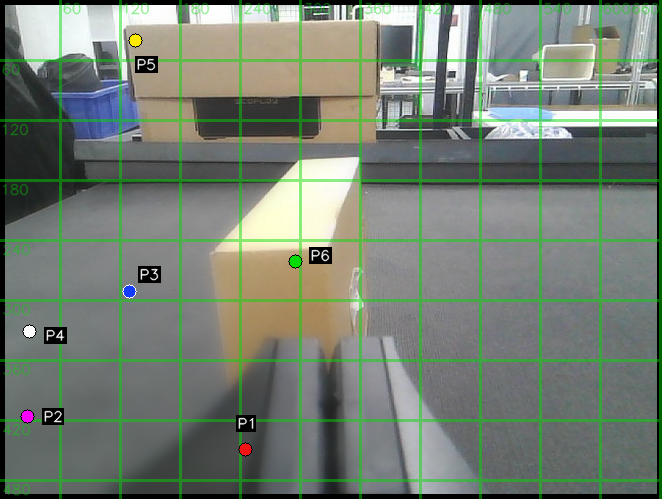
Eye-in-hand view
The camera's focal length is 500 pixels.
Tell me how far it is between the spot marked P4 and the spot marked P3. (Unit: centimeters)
10.0 centimetres
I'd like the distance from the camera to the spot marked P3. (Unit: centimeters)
54.0 centimetres
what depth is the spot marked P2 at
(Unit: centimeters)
35.6 centimetres
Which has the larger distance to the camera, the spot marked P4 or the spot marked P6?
the spot marked P4
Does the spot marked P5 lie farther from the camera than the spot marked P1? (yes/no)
yes
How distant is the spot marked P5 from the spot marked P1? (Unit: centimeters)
98.1 centimetres
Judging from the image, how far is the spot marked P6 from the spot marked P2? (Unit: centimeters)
27.4 centimetres
